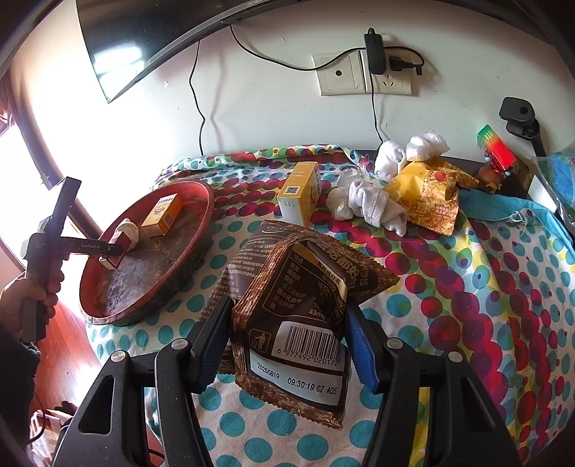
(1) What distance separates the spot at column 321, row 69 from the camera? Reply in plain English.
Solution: The range from the camera to the spot at column 321, row 69 is 300 mm.
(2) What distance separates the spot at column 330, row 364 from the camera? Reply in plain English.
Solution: The range from the camera to the spot at column 330, row 364 is 87 mm.
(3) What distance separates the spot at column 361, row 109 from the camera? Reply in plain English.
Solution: The range from the camera to the spot at column 361, row 109 is 342 mm.
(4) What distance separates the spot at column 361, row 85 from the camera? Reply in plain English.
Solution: The range from the camera to the spot at column 361, row 85 is 299 mm.
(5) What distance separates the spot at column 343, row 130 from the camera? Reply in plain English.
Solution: The range from the camera to the spot at column 343, row 130 is 389 mm.
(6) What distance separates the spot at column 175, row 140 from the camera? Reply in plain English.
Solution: The range from the camera to the spot at column 175, row 140 is 530 mm.
